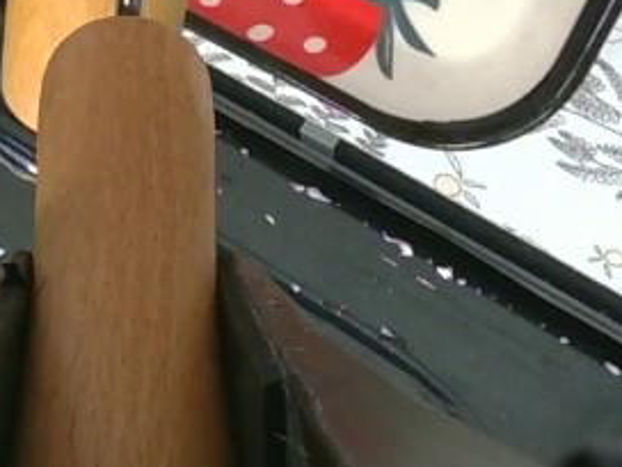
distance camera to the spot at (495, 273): 0.333m
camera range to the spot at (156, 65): 0.150m
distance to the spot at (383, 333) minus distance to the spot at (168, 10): 0.167m
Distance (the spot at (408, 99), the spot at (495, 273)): 0.066m
